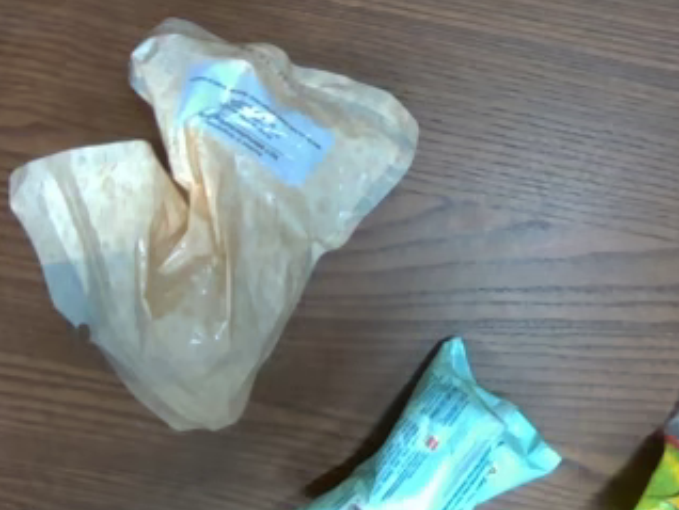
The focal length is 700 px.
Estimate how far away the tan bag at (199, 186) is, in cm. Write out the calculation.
Actual size ≈ 16.0 cm
Edges: (94, 342), (287, 58)
Size in pixels = √((287 − 94)² + (342 − 58)²) = 343 px
Distance from the camera = focal length × actual size ÷ size in pixels = 700 × 16.0 ÷ 343 = 32.7 cm
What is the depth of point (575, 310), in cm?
37.9
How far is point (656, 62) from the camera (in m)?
0.373
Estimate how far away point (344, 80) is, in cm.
33.7
